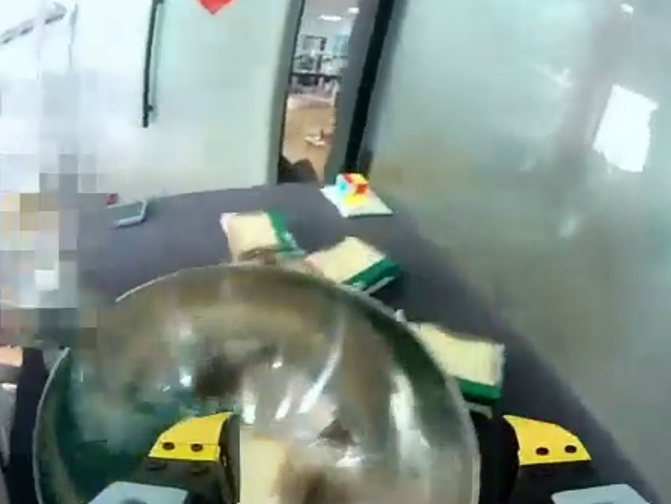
Is the camera more than 500 millimeters away from pixel (554,59)? (Y/N) -> N
Is the camera more than 20 millimeters away from pixel (519,467)? (Y/N) -> Y
Is the camera more than 200 millimeters away from pixel (389,287)? (Y/N) -> Y
